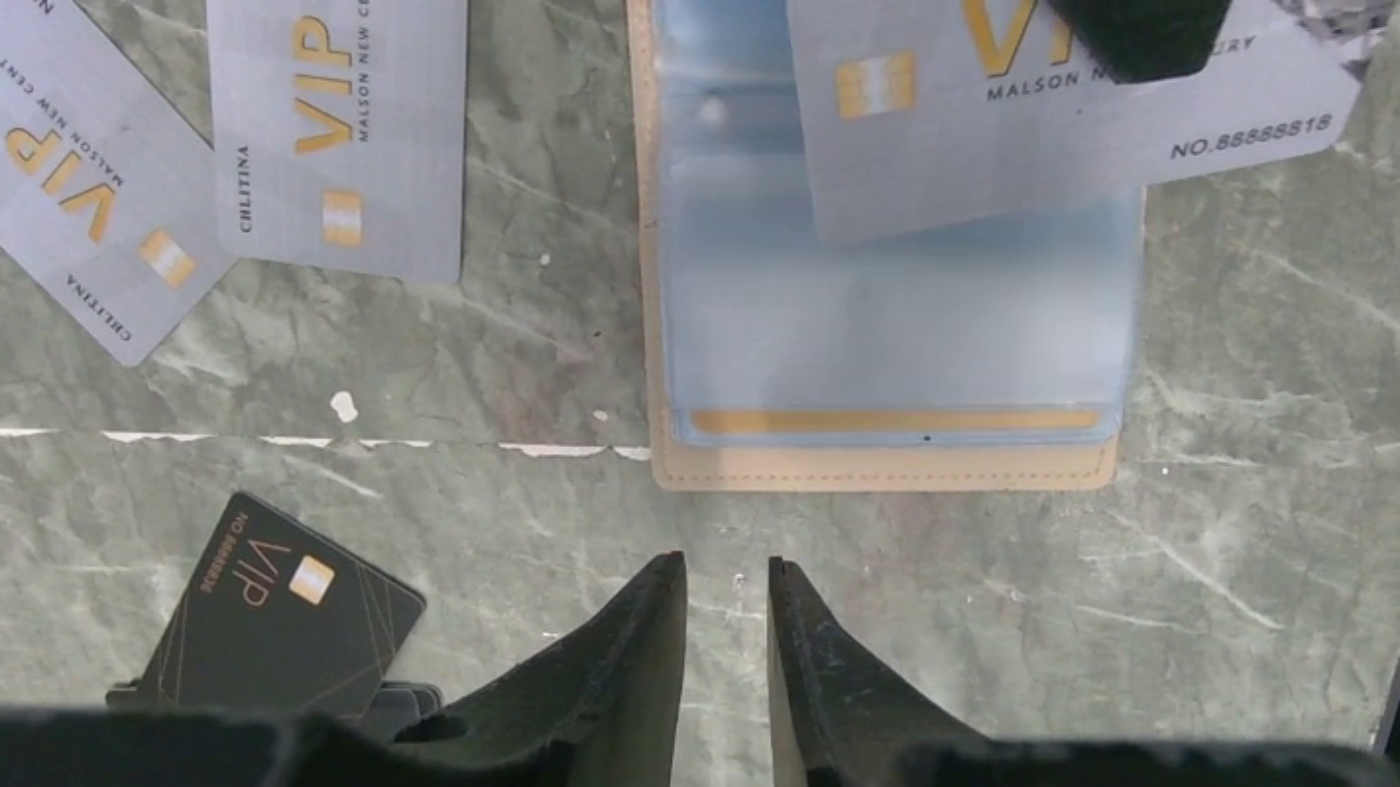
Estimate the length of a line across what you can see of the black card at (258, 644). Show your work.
Real size ≈ 5.4 cm
Edges: (182, 599), (365, 707)
Size in the image = sqrt((365 - 182)^2 + (707 - 599)^2) = 212 px
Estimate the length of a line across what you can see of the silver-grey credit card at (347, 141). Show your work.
Real size ≈ 5.4 cm
Edges: (215, 141), (463, 141)
Size in the image = 463 - 215 = 248 px
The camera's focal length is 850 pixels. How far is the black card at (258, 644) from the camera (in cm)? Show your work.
Distance = focal length * real size / size in the image = 850 * 5.4 / 212 = 21.7 cm
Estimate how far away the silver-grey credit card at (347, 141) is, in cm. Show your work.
Distance = focal length * real size / size in the image = 850 * 5.4 / 248 = 18.5 cm
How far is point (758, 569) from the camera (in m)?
0.206
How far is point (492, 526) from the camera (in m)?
0.206
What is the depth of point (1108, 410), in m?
0.179
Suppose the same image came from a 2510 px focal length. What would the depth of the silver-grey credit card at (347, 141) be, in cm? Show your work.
Distance = focal length * real size / size in the image = 2510 * 5.4 / 248 = 54.7 cm
